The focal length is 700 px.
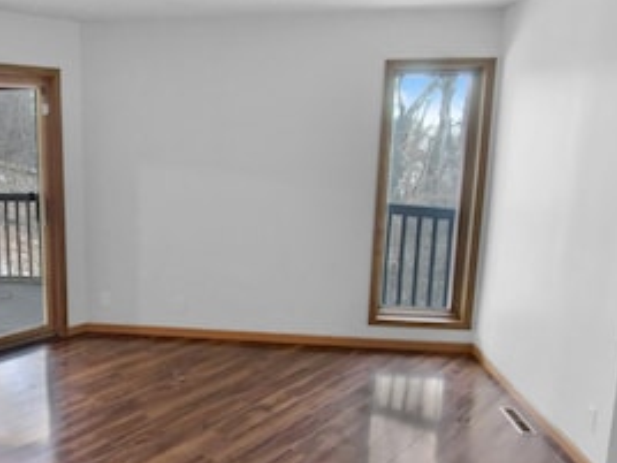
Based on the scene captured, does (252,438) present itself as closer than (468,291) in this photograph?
Yes

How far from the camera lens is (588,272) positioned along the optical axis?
3793 millimetres

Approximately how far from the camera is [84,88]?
17.6 ft

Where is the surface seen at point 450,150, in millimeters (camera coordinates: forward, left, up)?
(5594, -968, 567)

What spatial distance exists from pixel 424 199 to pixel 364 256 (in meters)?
0.64

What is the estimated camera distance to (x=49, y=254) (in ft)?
17.1

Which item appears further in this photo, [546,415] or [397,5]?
[397,5]

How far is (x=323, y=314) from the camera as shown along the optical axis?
5.54 metres

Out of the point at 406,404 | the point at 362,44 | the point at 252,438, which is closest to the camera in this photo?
the point at 252,438

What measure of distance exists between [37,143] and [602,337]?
393 cm

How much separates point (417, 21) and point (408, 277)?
1908 millimetres

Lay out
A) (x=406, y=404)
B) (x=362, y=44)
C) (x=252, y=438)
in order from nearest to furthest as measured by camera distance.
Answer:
1. (x=252, y=438)
2. (x=406, y=404)
3. (x=362, y=44)

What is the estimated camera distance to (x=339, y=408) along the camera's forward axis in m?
4.21

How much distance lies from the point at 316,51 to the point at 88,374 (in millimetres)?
2842

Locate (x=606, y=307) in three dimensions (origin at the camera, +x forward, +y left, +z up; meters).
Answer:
(3.57, -1.31, -0.37)

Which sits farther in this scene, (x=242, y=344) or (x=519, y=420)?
(x=242, y=344)

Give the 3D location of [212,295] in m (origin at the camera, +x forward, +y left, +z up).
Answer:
(5.53, 0.78, -0.52)

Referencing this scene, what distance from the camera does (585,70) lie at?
399 cm

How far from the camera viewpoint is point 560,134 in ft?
14.0

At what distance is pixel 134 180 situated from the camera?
17.8 feet

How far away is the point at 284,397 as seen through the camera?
4.34 m

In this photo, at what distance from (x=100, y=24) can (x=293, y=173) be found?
1.88 metres

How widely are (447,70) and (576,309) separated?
224 cm
